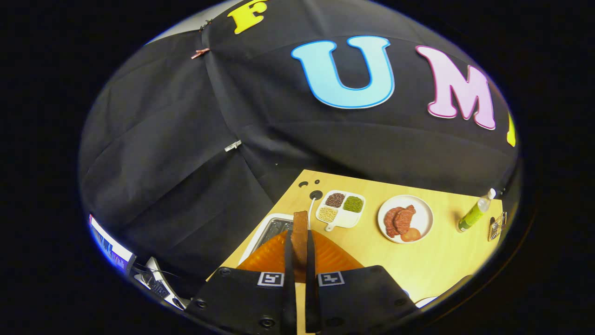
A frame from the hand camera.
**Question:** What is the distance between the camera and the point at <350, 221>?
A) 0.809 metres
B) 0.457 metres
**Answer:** B) 0.457 metres

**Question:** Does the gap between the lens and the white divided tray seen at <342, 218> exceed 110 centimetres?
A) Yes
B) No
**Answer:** B) No

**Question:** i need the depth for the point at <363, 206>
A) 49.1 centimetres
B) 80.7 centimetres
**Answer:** A) 49.1 centimetres

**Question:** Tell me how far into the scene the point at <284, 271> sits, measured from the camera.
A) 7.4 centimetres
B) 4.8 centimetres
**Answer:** A) 7.4 centimetres

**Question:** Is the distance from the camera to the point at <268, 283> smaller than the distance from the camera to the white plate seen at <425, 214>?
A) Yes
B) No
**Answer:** A) Yes

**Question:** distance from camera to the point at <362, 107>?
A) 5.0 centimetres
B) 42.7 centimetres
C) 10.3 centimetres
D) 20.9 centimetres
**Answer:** B) 42.7 centimetres

